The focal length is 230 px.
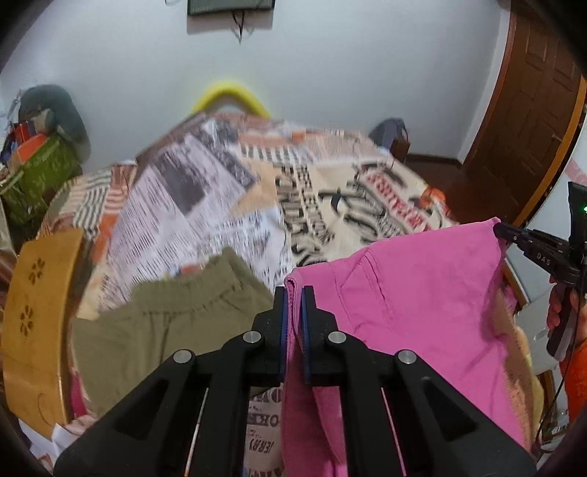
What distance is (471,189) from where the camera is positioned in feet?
5.029

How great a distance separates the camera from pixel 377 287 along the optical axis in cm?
15.2

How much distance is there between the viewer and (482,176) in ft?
4.841

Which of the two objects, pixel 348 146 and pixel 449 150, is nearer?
pixel 348 146

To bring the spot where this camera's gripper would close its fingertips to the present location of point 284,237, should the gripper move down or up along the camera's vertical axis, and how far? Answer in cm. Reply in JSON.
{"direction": "up", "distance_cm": 3.4}

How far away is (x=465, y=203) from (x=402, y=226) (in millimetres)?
1560

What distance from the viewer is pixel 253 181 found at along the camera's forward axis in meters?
0.377

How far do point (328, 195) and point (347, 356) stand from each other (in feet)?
1.220

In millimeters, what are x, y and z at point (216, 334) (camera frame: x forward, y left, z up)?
(252, 98, -122)

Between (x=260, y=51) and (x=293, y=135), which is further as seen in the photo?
(x=260, y=51)

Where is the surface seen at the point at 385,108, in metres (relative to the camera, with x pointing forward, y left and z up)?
(1.253, -0.609, 0.863)

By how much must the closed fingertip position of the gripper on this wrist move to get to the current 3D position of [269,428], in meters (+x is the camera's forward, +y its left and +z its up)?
(0.030, 0.025, -0.152)

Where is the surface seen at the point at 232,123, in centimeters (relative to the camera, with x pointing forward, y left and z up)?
(44.5, 14.0, 25.1)

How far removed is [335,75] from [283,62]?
1.023 ft

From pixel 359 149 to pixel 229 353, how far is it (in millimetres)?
514

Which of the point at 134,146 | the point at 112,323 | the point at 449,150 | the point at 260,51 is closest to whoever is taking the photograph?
the point at 112,323

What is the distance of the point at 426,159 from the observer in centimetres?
167.7

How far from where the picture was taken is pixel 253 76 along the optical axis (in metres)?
0.944

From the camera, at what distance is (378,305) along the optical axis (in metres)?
0.143

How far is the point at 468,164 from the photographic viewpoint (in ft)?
5.302

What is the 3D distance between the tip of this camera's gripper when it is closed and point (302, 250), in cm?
16.1

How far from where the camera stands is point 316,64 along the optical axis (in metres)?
0.958

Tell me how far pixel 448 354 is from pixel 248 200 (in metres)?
0.349

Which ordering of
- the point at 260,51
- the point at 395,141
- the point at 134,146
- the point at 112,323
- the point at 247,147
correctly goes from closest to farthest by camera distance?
the point at 112,323 < the point at 247,147 < the point at 395,141 < the point at 260,51 < the point at 134,146

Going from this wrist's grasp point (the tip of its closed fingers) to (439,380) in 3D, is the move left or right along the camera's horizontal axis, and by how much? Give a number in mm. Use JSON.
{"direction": "right", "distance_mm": 46}

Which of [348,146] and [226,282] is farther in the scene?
[348,146]

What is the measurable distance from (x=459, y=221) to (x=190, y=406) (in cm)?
168.1
